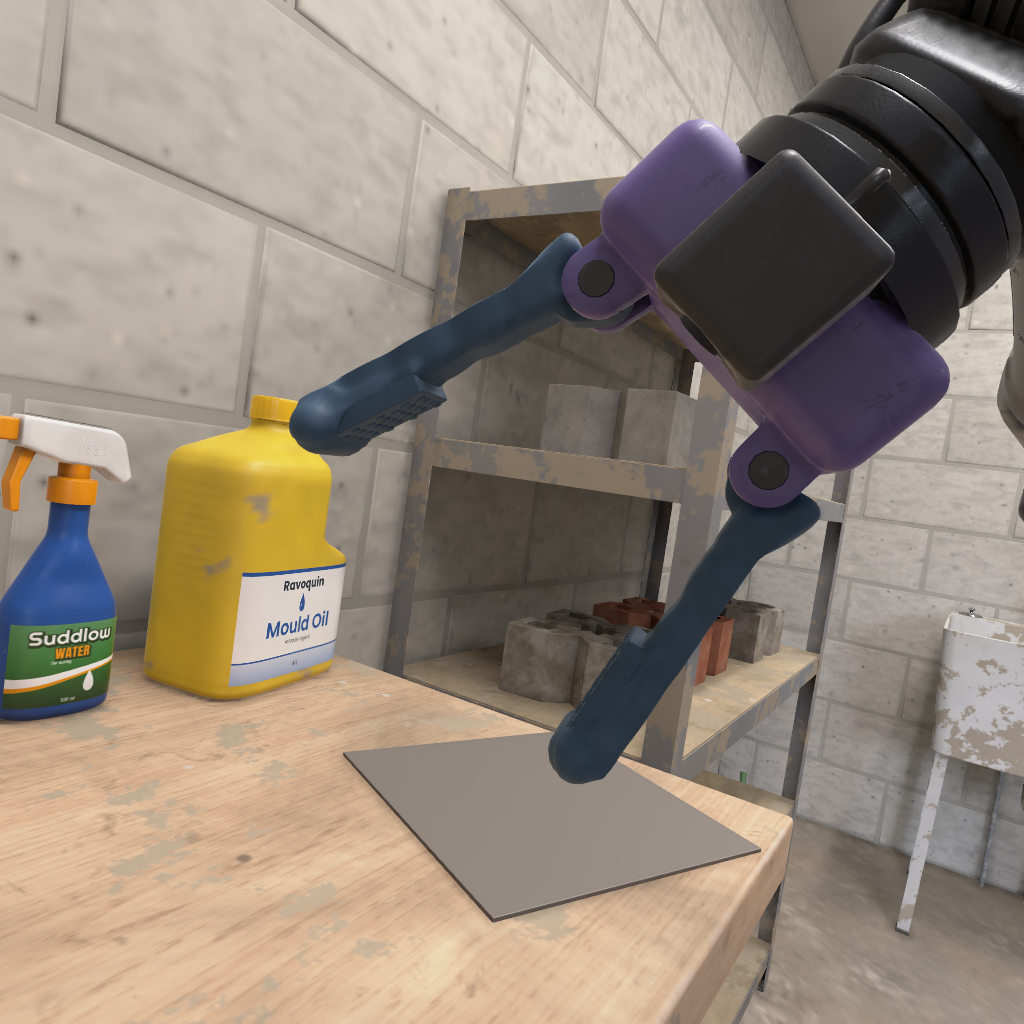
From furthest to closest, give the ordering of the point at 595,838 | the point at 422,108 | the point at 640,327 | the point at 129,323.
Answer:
the point at 640,327, the point at 422,108, the point at 129,323, the point at 595,838

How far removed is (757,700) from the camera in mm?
1217

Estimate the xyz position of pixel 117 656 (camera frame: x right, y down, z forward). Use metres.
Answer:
(-0.386, 0.142, 0.723)

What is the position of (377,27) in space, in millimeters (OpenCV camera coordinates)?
(-166, -596, 909)

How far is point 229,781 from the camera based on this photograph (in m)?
0.50

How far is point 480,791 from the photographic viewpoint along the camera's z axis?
20.97 inches

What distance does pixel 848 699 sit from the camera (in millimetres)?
2657

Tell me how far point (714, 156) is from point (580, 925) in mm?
378

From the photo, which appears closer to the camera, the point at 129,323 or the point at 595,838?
the point at 595,838

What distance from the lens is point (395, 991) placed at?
12.86 inches

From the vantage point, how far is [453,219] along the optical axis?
1.05 metres

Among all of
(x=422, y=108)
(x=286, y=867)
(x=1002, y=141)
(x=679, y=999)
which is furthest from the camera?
(x=422, y=108)

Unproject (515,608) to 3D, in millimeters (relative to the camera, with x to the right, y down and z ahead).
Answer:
(7, 183, 1401)

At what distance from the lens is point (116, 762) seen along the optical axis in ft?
1.65

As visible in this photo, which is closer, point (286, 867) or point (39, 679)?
point (286, 867)

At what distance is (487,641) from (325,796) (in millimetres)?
842

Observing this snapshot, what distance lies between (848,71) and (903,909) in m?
2.45

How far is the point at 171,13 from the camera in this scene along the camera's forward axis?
0.70 m

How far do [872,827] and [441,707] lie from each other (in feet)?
8.19

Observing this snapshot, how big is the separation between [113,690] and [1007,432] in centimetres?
269.6

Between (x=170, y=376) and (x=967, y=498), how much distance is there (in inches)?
100.55

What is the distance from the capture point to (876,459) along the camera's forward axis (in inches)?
103.62

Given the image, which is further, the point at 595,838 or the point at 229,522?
the point at 229,522
